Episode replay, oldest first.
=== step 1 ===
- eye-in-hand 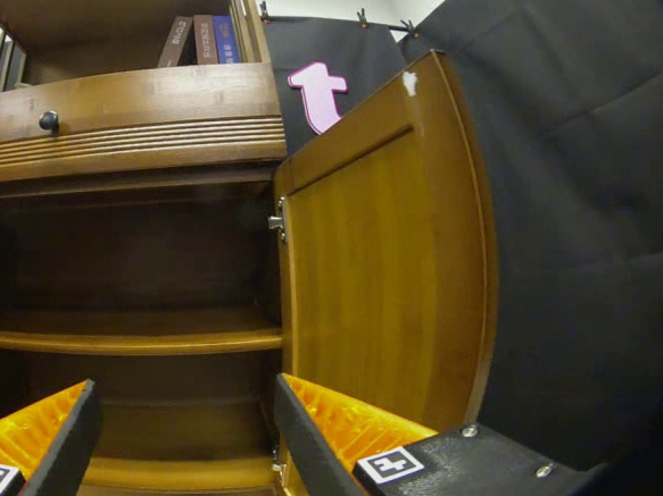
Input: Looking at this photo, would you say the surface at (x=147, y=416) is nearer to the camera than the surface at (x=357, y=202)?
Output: no
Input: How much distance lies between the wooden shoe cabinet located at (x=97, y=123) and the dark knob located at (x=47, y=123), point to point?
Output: approximately 6.4 centimetres
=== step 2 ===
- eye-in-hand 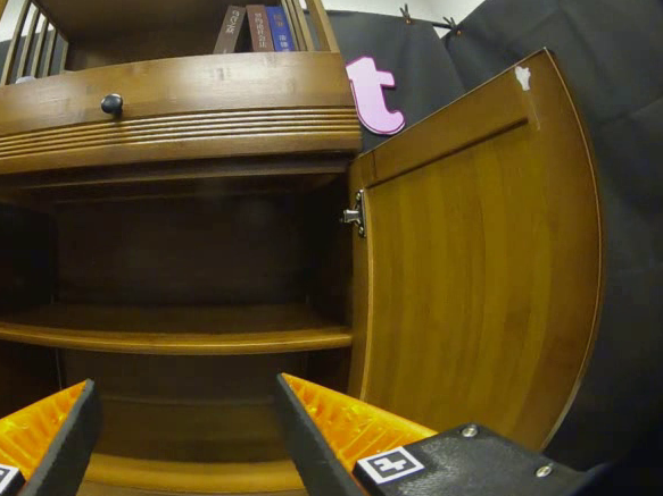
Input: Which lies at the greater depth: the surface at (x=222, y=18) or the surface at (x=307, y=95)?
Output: the surface at (x=222, y=18)
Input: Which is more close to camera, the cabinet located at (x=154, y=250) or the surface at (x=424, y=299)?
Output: the surface at (x=424, y=299)
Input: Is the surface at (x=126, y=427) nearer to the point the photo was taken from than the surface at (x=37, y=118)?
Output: no
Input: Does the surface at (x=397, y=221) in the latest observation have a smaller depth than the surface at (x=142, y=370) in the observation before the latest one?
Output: yes
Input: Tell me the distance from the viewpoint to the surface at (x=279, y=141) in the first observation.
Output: approximately 40.6 centimetres
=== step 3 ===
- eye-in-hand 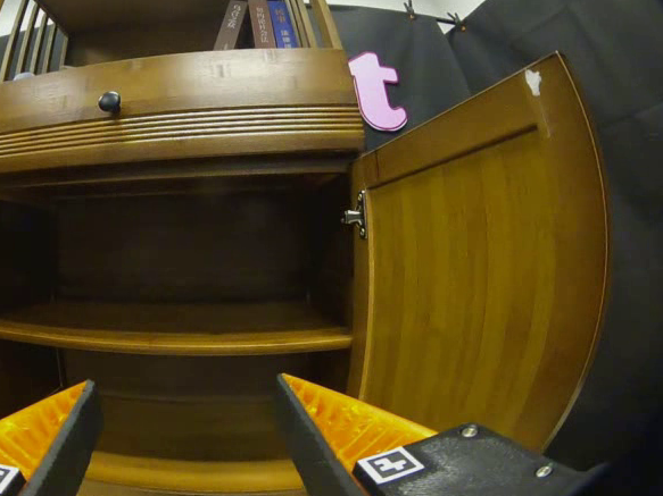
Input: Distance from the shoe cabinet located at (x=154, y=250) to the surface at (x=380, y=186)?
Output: approximately 57.2 centimetres
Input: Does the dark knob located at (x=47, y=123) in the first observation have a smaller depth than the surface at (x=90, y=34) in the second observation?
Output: yes
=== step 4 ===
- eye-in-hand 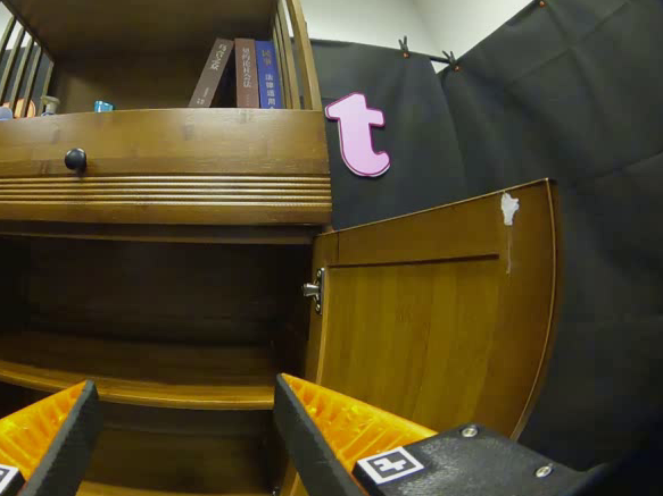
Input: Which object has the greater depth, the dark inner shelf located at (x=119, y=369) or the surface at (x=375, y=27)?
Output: the surface at (x=375, y=27)
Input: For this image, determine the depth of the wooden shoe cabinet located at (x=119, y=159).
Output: approximately 33.2 centimetres
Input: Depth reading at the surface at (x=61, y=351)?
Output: approximately 49.6 centimetres
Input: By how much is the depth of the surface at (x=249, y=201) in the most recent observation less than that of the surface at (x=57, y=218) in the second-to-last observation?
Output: 28.0 centimetres
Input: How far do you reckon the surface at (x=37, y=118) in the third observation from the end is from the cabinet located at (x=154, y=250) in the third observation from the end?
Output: approximately 47.0 centimetres
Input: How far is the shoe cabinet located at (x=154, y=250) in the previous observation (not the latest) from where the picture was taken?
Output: approximately 72.8 centimetres
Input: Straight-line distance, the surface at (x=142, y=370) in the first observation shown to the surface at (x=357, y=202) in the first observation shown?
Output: approximately 77.5 centimetres
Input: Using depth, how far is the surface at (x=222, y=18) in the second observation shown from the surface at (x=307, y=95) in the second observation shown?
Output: approximately 64.8 centimetres
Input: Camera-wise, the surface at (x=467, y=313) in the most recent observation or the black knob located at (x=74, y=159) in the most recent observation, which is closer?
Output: the surface at (x=467, y=313) in the most recent observation
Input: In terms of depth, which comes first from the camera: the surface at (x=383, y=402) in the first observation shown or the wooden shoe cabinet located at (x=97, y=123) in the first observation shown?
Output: the surface at (x=383, y=402) in the first observation shown
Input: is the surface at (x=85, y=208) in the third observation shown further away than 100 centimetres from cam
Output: no
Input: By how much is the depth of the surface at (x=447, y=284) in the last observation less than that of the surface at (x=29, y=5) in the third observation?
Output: 23.4 centimetres
